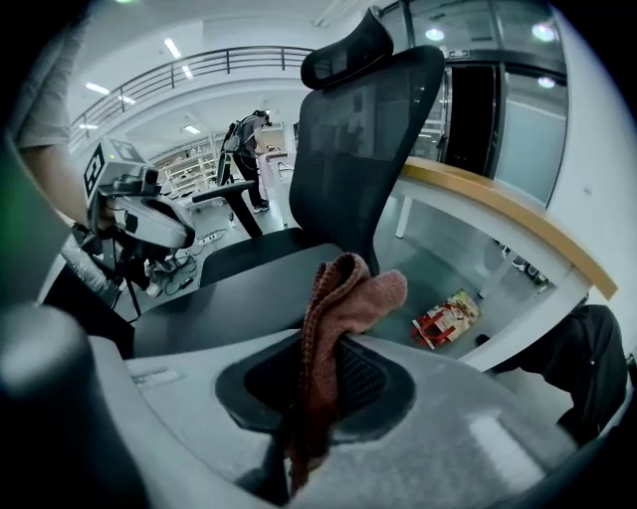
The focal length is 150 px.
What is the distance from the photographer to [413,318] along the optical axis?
756mm

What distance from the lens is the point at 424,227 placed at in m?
1.534

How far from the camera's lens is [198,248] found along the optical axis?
4.644 feet

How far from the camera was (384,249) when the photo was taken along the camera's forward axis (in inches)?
49.37

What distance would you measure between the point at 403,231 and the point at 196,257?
2067 millimetres

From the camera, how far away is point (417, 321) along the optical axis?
727 mm

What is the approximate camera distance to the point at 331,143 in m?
0.346

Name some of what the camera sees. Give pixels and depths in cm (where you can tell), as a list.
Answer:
- person (254, 134): 135.8 cm
- curved headrest (358, 49)
- reddish-brown cloth (343, 299): 9.1 cm
- black office chair (368, 140): 25.6 cm
- white counter (498, 214)

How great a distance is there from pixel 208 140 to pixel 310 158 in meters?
4.186

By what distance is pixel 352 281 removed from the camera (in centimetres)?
9.2

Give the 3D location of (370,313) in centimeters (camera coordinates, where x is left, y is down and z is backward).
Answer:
(-3.2, 3.5, -8.9)

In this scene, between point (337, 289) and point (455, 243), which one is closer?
point (337, 289)

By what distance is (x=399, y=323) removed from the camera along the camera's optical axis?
74.6 cm

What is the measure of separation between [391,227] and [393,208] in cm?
62.5

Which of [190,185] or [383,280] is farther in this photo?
[190,185]

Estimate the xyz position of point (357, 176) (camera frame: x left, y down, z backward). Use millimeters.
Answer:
(-83, -178, -302)

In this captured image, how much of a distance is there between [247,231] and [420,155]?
319.1 centimetres

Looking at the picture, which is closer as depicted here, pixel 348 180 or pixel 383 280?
pixel 383 280
